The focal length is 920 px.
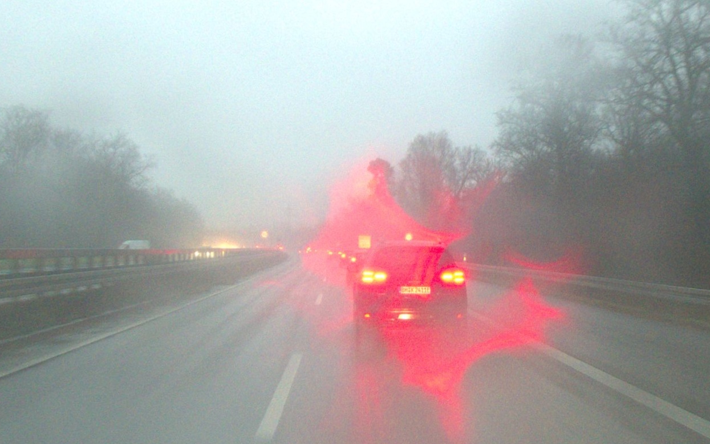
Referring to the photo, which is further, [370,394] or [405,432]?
[370,394]

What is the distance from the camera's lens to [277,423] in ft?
26.7

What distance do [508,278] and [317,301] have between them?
284 centimetres

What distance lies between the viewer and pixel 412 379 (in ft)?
43.8

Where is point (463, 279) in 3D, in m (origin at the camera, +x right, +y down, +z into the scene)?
(1.62, 0.81, 13.64)

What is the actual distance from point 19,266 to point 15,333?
3563 millimetres

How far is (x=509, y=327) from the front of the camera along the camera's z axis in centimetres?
1353

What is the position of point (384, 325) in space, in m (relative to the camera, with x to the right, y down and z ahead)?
(0.43, 1.46, 13.56)

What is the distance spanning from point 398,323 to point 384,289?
52 cm

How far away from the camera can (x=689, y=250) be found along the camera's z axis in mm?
32738

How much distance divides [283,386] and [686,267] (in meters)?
25.9

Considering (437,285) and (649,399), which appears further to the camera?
(437,285)

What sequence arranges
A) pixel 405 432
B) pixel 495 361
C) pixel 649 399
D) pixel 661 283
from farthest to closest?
pixel 661 283
pixel 495 361
pixel 649 399
pixel 405 432

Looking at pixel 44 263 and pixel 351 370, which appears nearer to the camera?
pixel 351 370

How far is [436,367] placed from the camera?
44.0ft

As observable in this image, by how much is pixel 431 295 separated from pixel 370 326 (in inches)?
38.9

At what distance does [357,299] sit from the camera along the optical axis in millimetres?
13651

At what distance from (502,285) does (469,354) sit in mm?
1088

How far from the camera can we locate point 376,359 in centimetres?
1351

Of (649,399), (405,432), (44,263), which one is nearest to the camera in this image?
(405,432)

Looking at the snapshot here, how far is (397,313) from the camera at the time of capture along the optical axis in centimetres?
1365

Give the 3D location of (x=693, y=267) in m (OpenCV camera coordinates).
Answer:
(12.33, 1.57, 33.07)

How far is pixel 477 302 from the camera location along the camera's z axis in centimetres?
1366
